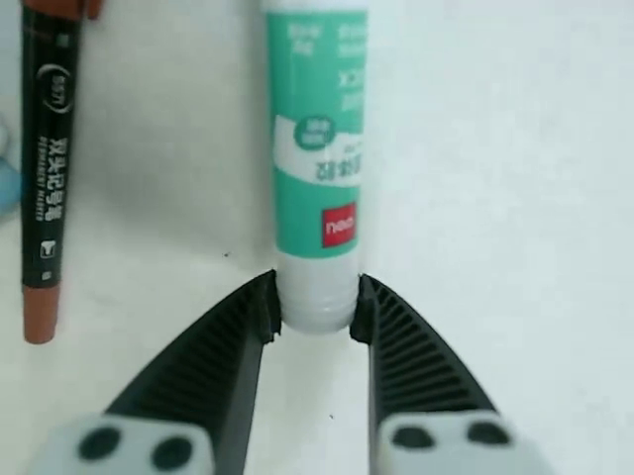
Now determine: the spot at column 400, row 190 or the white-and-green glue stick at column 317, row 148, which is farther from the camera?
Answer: the spot at column 400, row 190
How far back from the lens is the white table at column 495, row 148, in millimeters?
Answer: 133 millimeters
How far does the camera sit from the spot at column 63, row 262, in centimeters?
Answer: 14.4 centimeters
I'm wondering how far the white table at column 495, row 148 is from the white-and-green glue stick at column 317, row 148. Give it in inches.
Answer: 2.4 inches
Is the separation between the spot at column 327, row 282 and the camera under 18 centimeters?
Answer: yep
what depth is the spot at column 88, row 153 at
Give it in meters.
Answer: 0.125 meters
